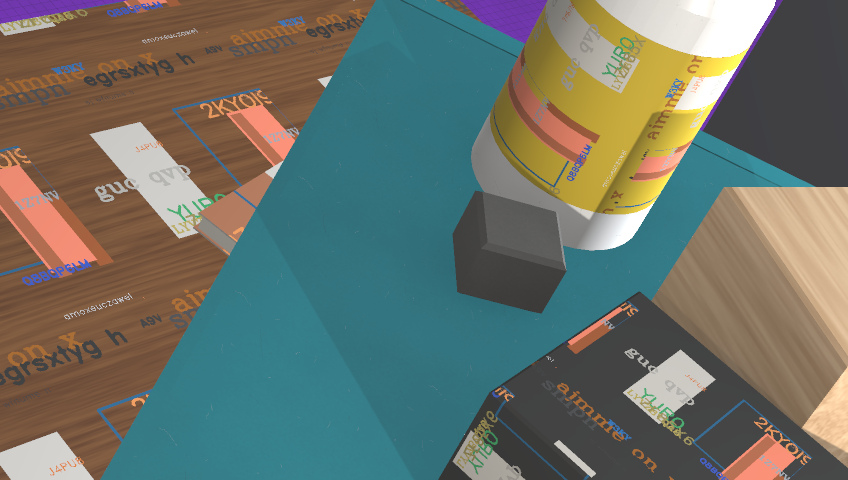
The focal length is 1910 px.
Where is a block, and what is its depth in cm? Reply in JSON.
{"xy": [508, 252], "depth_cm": 52.1}
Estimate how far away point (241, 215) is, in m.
1.013
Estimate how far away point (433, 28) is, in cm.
62.5
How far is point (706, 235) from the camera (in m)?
0.510
